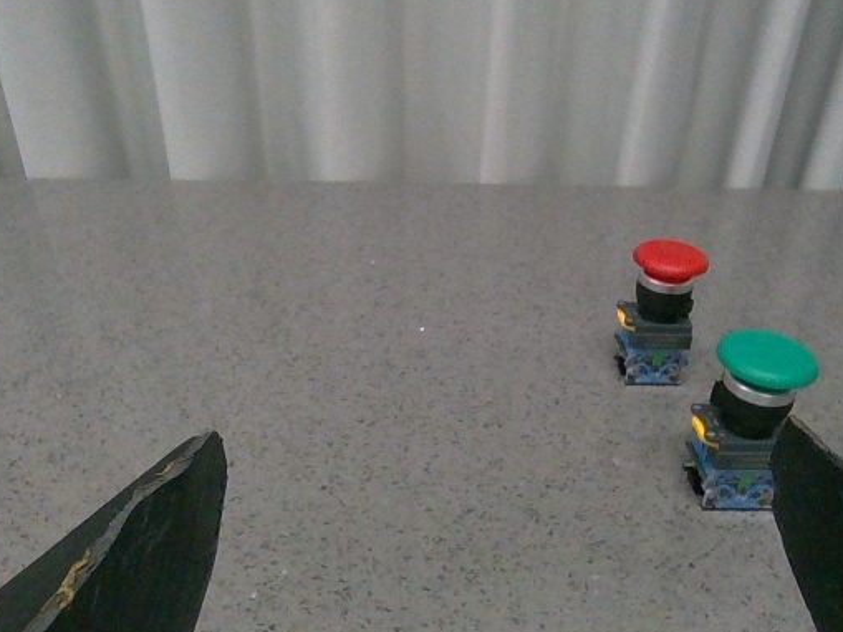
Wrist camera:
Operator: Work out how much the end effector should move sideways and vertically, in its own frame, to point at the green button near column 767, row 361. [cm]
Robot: Right 13.0 cm / down 8.3 cm
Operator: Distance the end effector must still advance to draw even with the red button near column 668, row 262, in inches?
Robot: ~9.2 in
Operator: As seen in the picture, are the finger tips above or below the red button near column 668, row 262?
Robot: Below
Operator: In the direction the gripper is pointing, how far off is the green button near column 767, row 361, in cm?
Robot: ~14.4 cm
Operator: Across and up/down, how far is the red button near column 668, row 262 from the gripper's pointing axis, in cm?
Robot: Right 11.7 cm / down 8.1 cm
